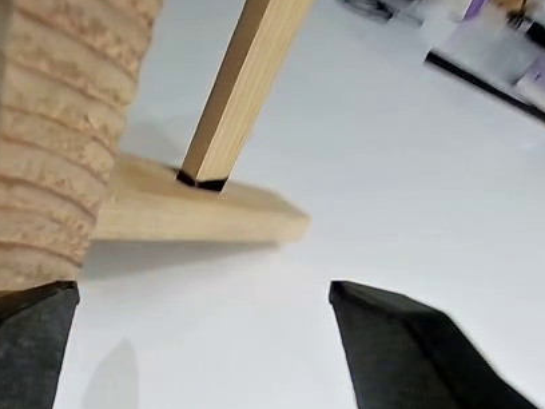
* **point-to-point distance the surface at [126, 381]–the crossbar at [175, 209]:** 8.2 centimeters
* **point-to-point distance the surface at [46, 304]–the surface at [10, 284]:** 2.9 centimeters
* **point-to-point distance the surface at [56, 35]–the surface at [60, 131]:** 1.9 centimeters
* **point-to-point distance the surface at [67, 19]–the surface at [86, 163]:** 3.0 centimeters
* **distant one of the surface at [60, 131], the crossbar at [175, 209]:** the crossbar at [175, 209]
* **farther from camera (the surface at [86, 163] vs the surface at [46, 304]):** the surface at [86, 163]
